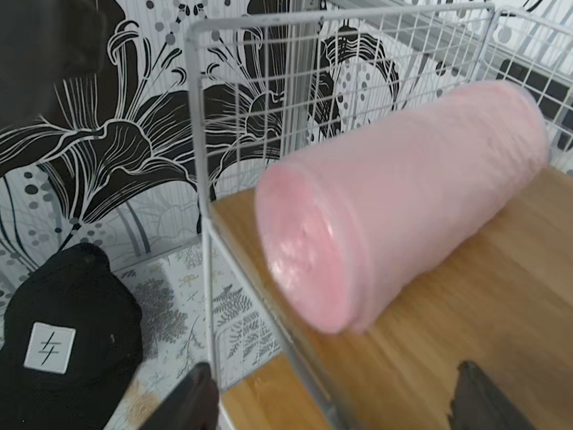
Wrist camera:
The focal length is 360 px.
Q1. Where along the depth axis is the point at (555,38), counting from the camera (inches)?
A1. 11 inches

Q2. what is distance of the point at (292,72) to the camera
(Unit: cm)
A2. 63 centimeters

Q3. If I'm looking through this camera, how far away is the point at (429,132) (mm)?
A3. 119 millimeters

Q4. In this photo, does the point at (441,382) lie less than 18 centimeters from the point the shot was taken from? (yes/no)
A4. yes

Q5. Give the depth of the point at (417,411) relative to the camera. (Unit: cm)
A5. 10 centimeters

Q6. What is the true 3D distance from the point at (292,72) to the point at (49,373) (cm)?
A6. 52 centimeters

